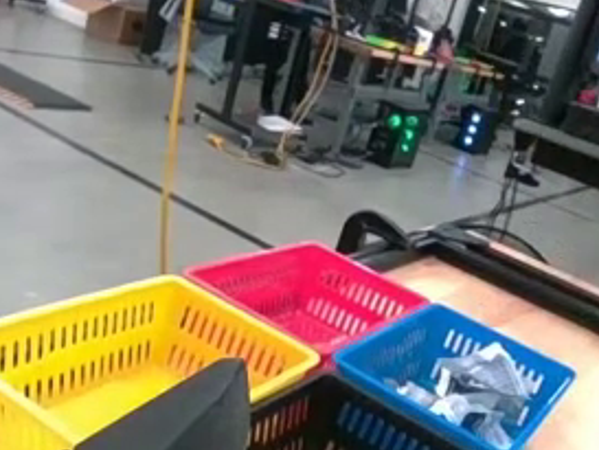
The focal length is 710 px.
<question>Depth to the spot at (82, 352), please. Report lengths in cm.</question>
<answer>38.8 centimeters</answer>
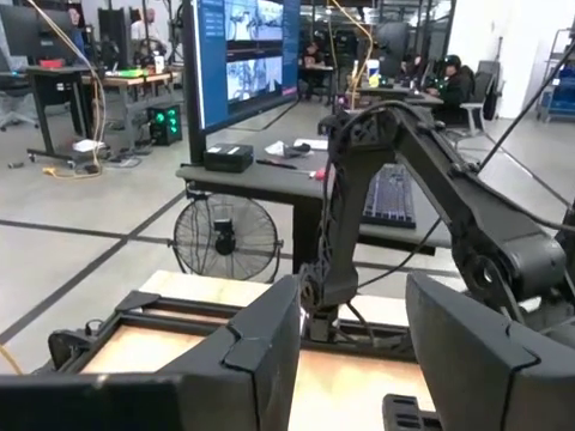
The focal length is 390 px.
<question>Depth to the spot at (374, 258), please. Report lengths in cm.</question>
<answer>226.8 centimeters</answer>
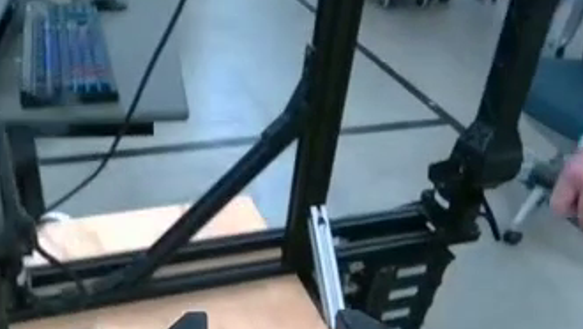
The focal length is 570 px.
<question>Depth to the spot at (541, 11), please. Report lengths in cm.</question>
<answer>62.0 centimeters</answer>
